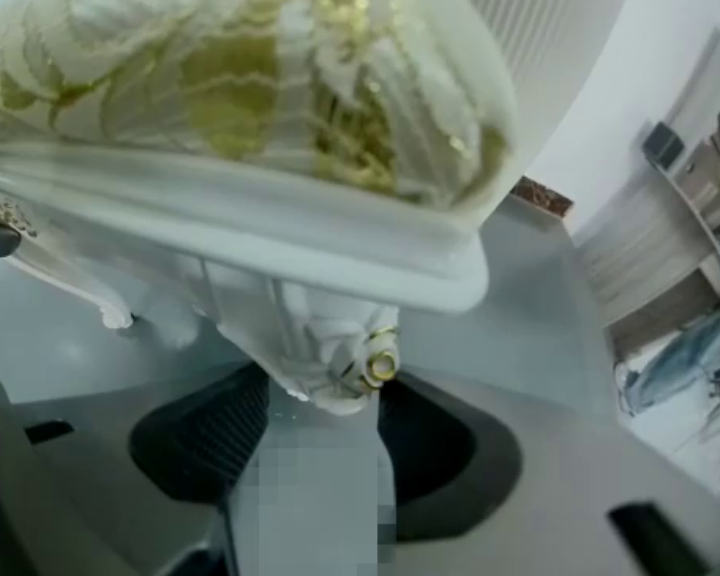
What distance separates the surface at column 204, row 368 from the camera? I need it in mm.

342 mm

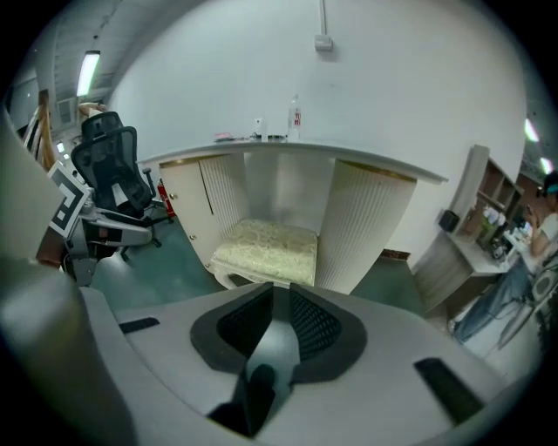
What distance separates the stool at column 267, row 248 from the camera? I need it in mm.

428 mm

